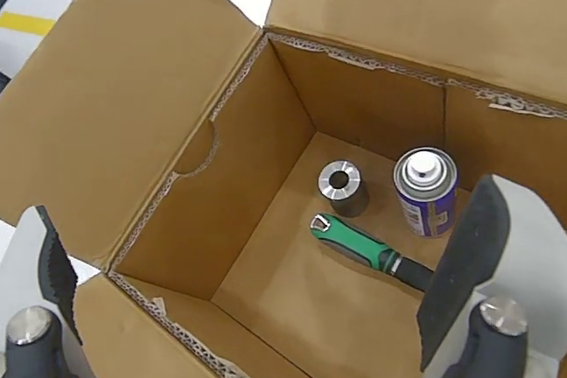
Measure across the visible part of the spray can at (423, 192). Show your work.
Physical size ≈ 4.3 cm
Edges: (396, 192), (456, 192)
Size in pixels = 456 - 396 = 60 px
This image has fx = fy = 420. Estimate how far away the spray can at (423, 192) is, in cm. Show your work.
Depth = focal length · physical size / size in pixels = 420 · 4.3 / 60 = 30.1 cm
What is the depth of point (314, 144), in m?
0.46
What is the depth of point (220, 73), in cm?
33.6
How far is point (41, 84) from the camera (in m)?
0.28
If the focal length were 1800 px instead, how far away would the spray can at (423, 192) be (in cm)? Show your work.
Depth = focal length · physical size / size in pixels = 1800 · 4.3 / 60 = 129.0 cm
